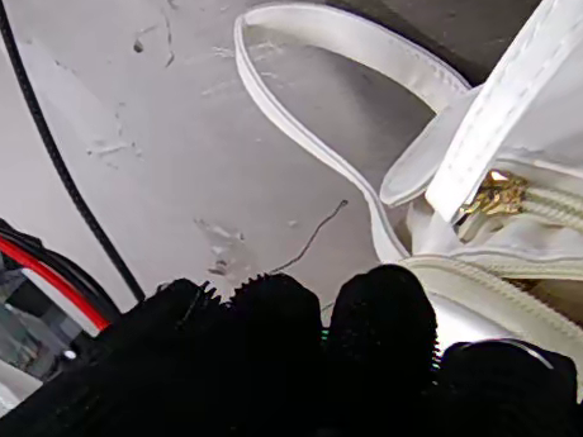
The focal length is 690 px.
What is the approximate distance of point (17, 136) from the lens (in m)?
0.56

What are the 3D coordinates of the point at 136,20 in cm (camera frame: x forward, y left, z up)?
(34.8, 7.5, 9.3)

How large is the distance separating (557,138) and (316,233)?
0.755 ft

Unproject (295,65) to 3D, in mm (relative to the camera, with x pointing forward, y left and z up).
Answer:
(300, -1, 62)

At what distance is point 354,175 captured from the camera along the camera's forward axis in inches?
12.17

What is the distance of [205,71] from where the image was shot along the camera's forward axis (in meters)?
0.34

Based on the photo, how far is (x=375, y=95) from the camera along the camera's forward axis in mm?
284

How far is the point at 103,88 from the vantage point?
0.42m

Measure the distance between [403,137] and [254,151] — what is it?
100 millimetres

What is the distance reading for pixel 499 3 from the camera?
0.22m

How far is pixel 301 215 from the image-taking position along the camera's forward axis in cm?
38.8

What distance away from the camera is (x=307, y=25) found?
0.894ft

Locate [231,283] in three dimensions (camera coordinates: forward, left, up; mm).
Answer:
(522, 46, -50)

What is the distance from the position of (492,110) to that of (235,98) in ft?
0.67

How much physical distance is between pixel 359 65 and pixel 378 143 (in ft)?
0.13

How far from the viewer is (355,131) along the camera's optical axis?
307 millimetres

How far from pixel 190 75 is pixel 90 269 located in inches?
16.90
